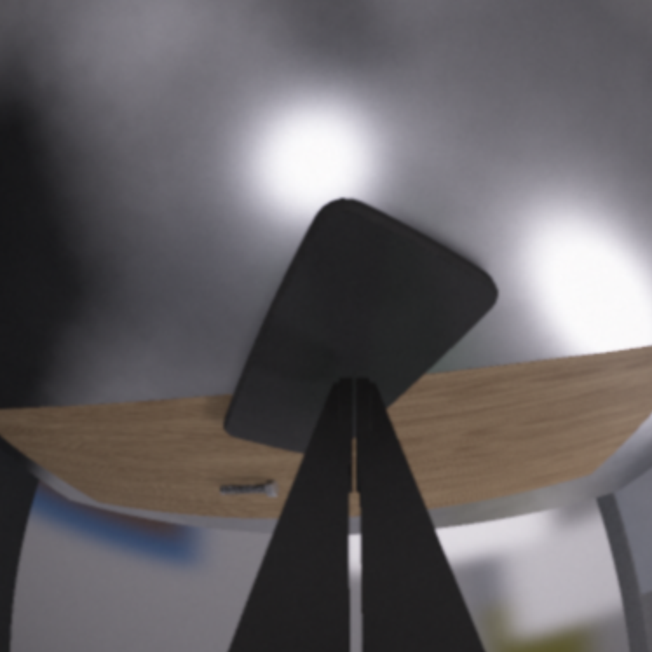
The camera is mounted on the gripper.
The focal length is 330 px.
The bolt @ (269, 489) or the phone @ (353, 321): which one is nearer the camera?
phone
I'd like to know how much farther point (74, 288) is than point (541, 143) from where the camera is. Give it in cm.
4.2
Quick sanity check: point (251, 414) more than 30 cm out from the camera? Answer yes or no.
No.
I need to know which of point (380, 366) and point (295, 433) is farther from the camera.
point (295, 433)
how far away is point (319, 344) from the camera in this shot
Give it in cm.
12.5
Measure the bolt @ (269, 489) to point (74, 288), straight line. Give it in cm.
19.5
